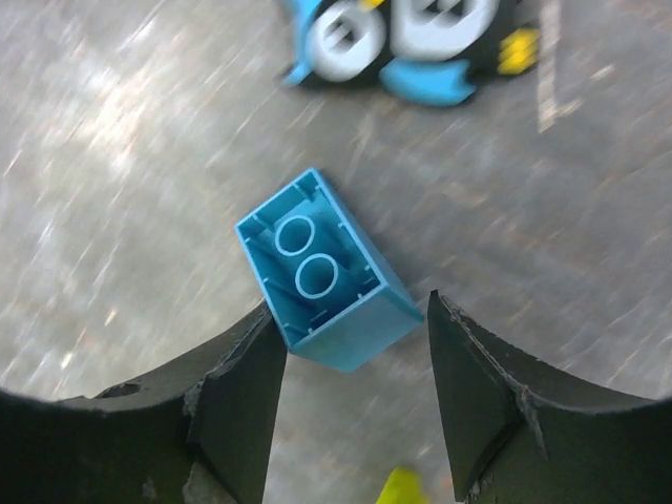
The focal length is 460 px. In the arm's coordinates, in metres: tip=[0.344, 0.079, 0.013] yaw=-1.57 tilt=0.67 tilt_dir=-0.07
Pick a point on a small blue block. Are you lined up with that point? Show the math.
Small blue block: pixel (343, 309)
Going straight down, the gripper lands at: (357, 304)
Offset right in the image ≈ -0.004 m
Offset up in the image ≈ 0.006 m
Image right, in the arm's axes = (cos(yaw), sin(yaw)) = (cos(-1.57), sin(-1.57)) = (0.001, -1.000)
Image up, in the arm's axes = (-sin(yaw), cos(yaw)) = (1.000, 0.001)
Move = offset right × image right + offset up × image up = -0.004 × (0.001, -1.000) + 0.006 × (1.000, 0.001) = (0.006, 0.004) m
Goal = tip + move = (0.344, 0.079) + (0.006, 0.004) = (0.350, 0.083) m
Length of the move = √(0.006² + 0.004²) = 0.007 m
Lined up (within 0.02 m)? 0.007 < 0.02, so yes
